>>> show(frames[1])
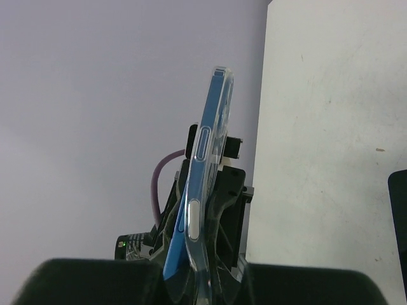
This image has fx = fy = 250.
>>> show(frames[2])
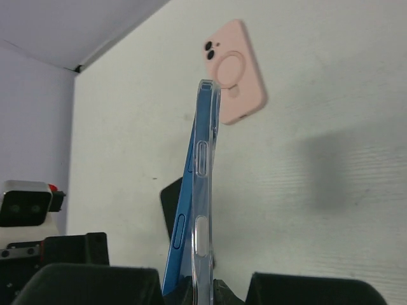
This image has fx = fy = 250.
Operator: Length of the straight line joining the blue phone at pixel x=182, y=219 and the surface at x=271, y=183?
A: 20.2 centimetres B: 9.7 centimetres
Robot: A: 20.2 centimetres
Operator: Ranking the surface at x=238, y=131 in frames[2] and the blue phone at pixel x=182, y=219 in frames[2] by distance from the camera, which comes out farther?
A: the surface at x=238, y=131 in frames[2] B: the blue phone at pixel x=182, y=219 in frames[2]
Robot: A: the surface at x=238, y=131 in frames[2]
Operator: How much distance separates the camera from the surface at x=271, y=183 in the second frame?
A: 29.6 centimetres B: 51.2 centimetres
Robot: A: 29.6 centimetres
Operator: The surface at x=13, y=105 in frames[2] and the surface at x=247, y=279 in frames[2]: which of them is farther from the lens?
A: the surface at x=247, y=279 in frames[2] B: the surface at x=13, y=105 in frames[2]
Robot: B: the surface at x=13, y=105 in frames[2]
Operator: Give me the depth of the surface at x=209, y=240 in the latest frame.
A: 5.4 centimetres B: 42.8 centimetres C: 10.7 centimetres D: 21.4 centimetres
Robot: C: 10.7 centimetres
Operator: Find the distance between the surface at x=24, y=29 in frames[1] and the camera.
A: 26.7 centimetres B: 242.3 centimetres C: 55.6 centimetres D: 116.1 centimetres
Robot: C: 55.6 centimetres
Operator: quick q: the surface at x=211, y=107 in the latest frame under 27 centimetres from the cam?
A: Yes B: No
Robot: A: Yes
